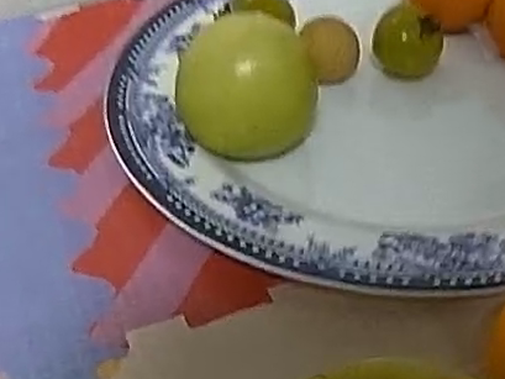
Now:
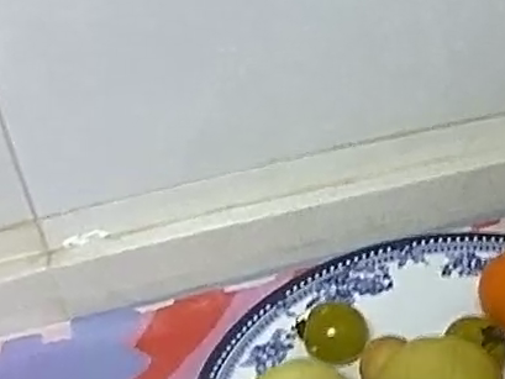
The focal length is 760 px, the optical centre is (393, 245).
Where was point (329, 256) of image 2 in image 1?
out of view
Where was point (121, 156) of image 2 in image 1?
out of view
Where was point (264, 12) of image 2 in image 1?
out of view
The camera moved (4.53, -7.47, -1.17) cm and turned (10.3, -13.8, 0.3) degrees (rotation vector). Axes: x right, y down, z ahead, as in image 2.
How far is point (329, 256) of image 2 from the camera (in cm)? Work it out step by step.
Match in image 1: out of view, so can't triangulate
Depth ≈ 38.2 cm
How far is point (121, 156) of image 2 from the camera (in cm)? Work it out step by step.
Match in image 1: out of view, so can't triangulate
Depth ≈ 33.9 cm
